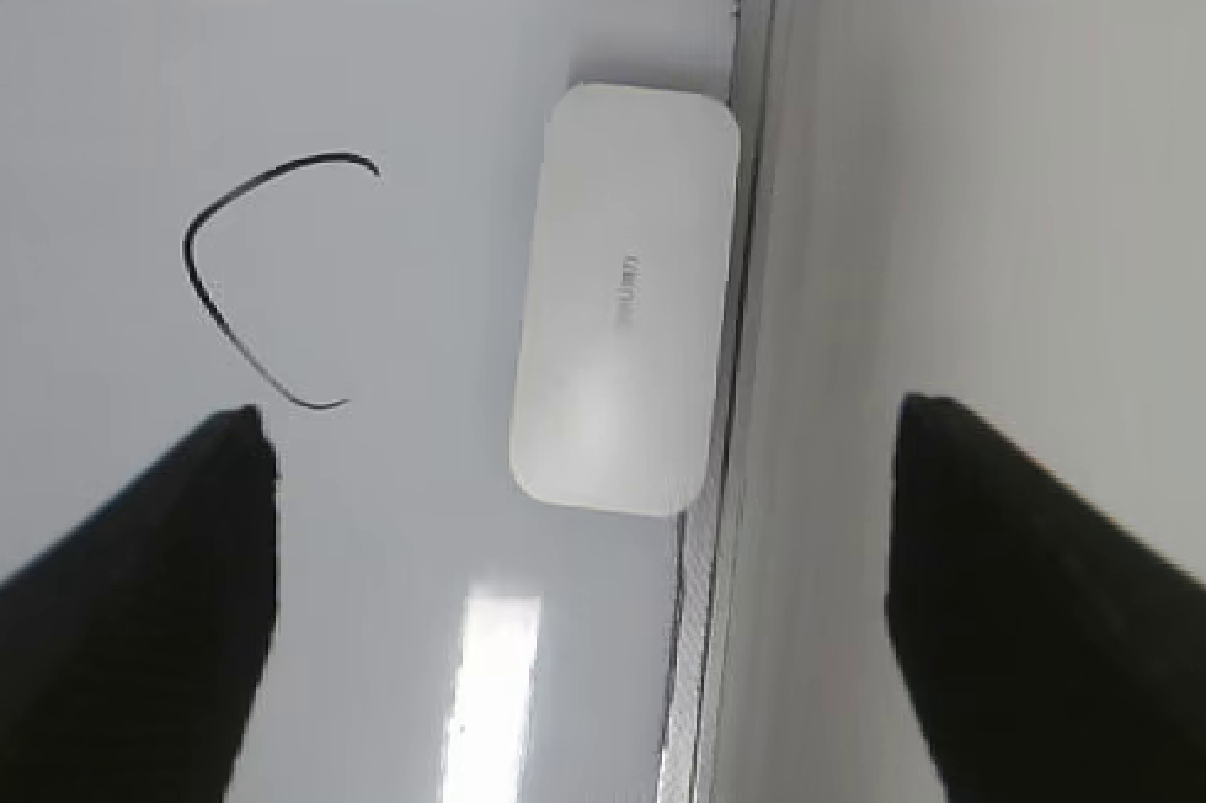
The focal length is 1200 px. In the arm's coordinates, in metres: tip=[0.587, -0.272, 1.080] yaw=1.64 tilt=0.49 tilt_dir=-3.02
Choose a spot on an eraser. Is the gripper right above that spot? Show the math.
Eraser: at (626, 301)
Spot straight below the gripper: (587, 367)
Offset right in the image ≈ 0.012 m
Offset up in the image ≈ 0.021 m
Image right, in the arm's axes = (cos(yaw), sin(yaw)) = (cos(1.64), sin(1.64)) = (-0.069, 0.998)
Image up, in the arm's axes = (-sin(yaw), cos(yaw)) = (-0.998, -0.069)
Move = offset right * image right + offset up * image up = 0.012 * (-0.069, 0.998) + 0.021 * (-0.998, -0.069) = (-0.022, 0.011) m
Target = tip + move = (0.587, -0.272) + (-0.022, 0.011) = (0.565, -0.261) m
Length of the move = sqrt((-0.022)^2 + 0.011^2) = 0.025 m
Lined up (within 0.02 m)? 0.025 >= 0.02, so no
